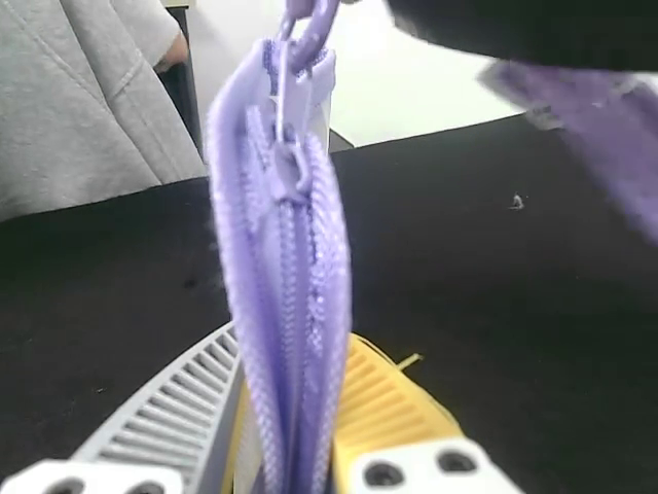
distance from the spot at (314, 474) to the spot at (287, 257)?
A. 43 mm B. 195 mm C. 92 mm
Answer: A
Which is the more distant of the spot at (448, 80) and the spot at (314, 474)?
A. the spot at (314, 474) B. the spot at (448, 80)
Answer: B
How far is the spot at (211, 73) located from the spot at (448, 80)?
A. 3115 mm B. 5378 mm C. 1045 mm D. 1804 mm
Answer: C
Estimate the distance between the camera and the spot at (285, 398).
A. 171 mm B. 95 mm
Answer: B
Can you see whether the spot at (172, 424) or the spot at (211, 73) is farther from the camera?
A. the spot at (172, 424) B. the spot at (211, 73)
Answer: B
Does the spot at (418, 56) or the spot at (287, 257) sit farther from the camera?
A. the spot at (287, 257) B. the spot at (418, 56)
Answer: B
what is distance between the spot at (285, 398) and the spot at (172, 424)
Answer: 23 mm.
